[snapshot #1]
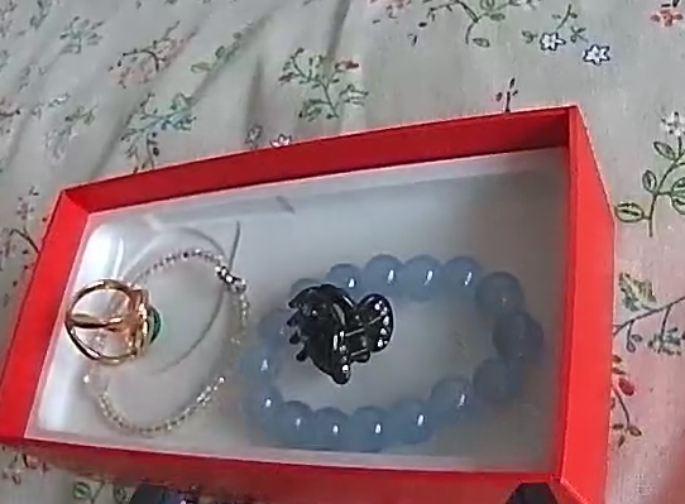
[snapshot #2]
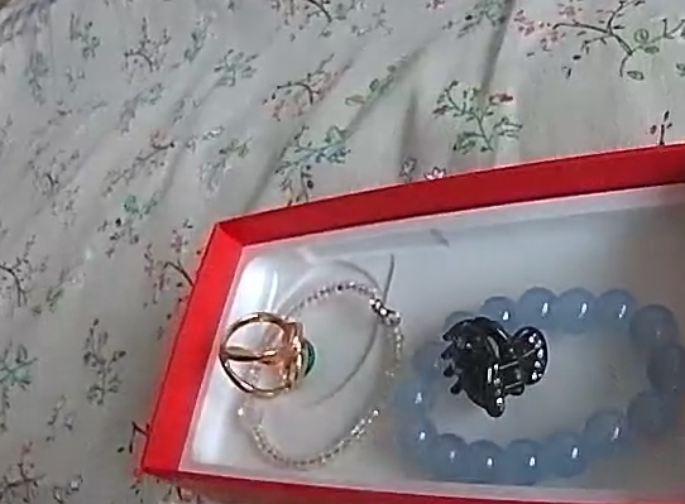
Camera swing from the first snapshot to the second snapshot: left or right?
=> left
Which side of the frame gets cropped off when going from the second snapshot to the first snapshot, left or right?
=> left
